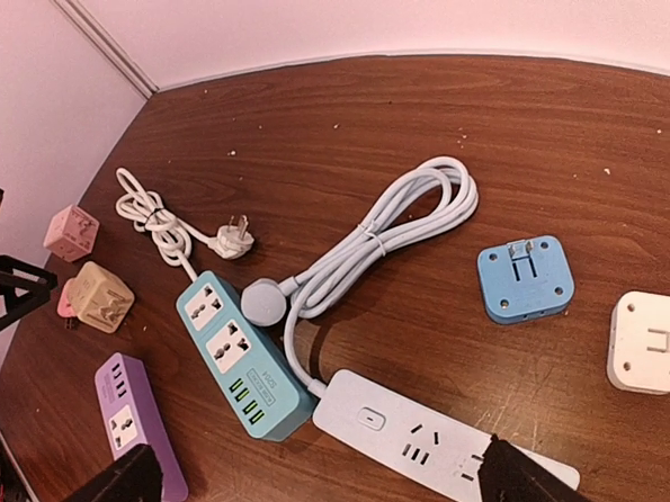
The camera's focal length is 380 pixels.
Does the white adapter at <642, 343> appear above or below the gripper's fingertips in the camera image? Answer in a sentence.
The white adapter at <642, 343> appears above the gripper's fingertips in the camera image.
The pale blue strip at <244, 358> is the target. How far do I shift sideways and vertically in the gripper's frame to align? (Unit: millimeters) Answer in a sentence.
In the gripper frame, pointing the fingers straight at the pale blue strip at <244, 358> calls for a shift of 55 millimeters to the left and 89 millimeters down.
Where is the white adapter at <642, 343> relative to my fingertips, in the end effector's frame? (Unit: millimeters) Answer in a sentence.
The hand-frame displacement from the fingertips to the white adapter at <642, 343> is 208 millimeters to the right, 30 millimeters down and 82 millimeters forward.
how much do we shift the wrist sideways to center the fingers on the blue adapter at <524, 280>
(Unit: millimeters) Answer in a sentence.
Taken left-right from the claw, the blue adapter at <524, 280> is located 140 millimeters to the right.
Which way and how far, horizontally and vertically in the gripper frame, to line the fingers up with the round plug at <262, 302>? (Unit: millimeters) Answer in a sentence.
To line the gripper up with the round plug at <262, 302> in its own frame, it should move 44 millimeters to the left and 58 millimeters down.
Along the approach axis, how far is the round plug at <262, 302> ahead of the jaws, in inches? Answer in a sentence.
The axial distance from the jaws to the round plug at <262, 302> is 7.9 inches.
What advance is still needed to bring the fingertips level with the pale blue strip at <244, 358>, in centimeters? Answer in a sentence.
Along the gripper's pointing direction, the pale blue strip at <244, 358> lies ahead of the fingertips by 16.7 centimeters.
